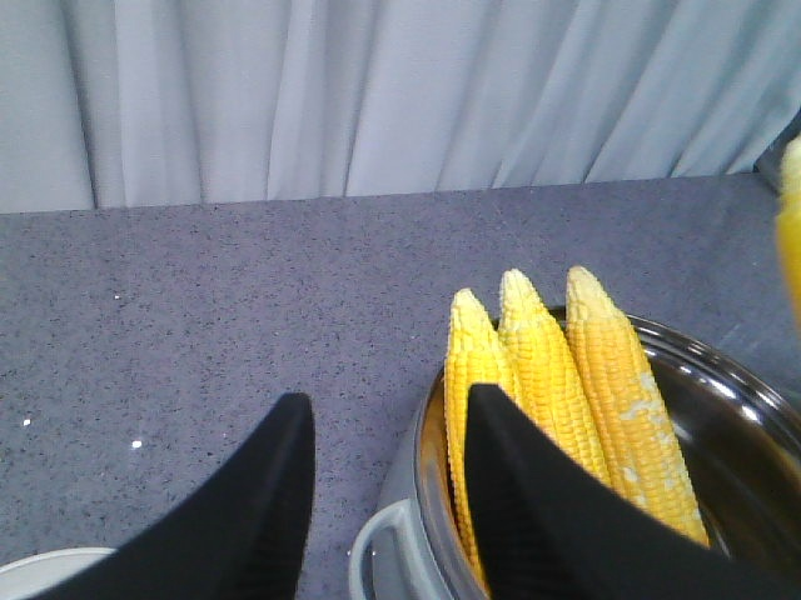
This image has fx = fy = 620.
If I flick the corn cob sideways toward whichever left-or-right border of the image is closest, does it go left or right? Right.
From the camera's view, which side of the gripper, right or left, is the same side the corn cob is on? Right.
